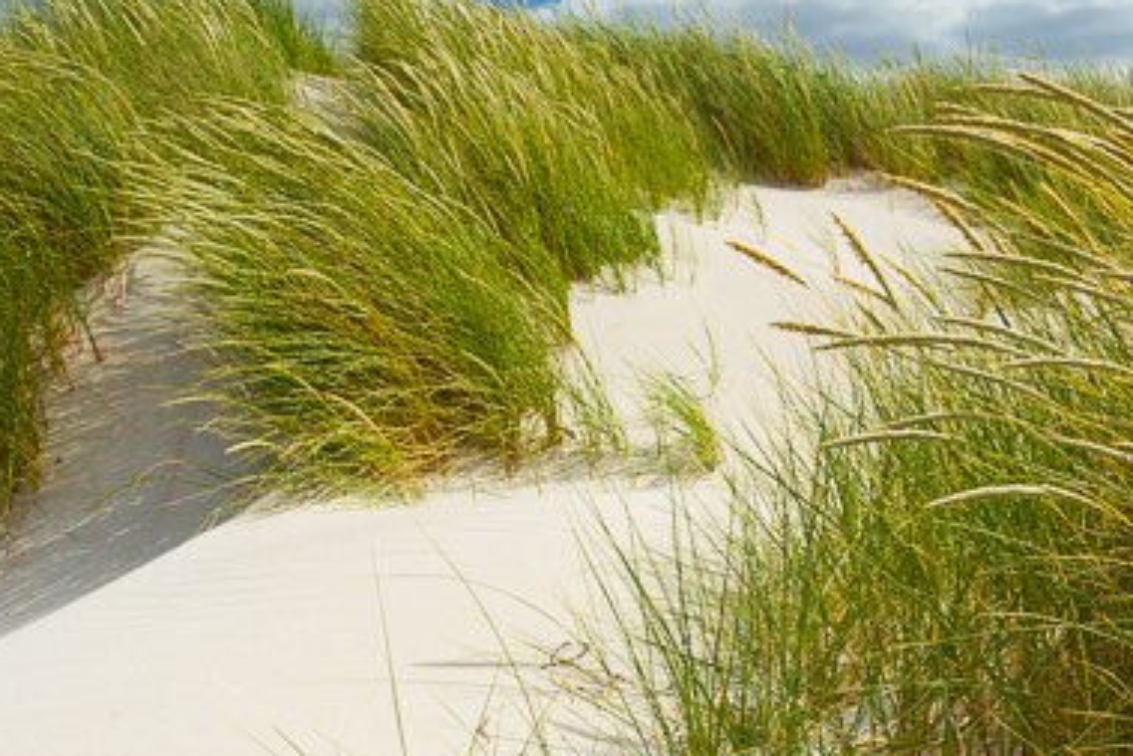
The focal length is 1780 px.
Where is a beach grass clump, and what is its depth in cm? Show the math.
Position in the image: (363, 309)
Edges: (192, 159), (527, 449)
Span in pixels = sqrt((527 - 192)^2 + (449 - 159)^2) = 443 px
True span ≈ 120.0 cm
Distance from the camera = focal length * true span / span in pixels = 1780 * 120.0 / 443 = 482.2 cm
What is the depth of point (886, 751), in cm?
266.7
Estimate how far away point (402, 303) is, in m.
4.771
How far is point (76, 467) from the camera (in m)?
5.450
